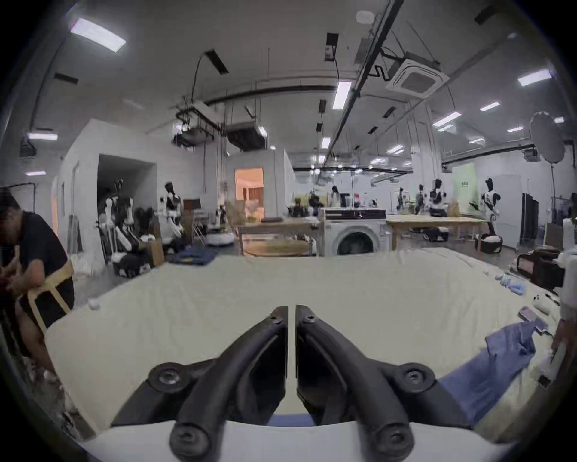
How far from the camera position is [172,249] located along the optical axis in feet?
10.071

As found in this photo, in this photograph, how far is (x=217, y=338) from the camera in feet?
1.139

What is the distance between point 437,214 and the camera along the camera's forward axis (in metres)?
1.715

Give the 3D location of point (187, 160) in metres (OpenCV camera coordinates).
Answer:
(-3.532, -2.487, 4.972)

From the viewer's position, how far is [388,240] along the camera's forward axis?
4.662ft

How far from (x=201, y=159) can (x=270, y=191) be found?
2.928m

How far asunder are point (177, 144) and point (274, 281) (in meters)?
6.371

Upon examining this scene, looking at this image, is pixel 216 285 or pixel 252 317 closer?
pixel 252 317

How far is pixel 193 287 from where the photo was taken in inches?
23.95

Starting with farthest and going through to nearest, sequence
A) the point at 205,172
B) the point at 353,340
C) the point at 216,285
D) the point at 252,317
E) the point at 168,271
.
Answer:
the point at 205,172, the point at 168,271, the point at 216,285, the point at 252,317, the point at 353,340

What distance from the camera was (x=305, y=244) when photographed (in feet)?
6.493

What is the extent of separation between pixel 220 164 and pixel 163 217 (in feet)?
11.763

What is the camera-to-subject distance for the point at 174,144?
4.484 meters

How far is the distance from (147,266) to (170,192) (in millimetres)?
1724

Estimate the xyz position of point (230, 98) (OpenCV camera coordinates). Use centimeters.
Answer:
(-146.2, -333.4, 328.8)

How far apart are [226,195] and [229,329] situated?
657.9 cm

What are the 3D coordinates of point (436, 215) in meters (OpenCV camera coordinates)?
(1.957, -0.207, 1.704)

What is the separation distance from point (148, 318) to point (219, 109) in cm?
683.2

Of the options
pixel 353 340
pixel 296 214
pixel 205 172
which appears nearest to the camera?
pixel 353 340

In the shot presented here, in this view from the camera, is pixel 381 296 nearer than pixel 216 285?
Yes

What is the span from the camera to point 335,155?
7620 mm

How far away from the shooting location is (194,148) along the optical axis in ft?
17.771

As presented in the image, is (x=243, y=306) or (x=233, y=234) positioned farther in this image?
(x=233, y=234)
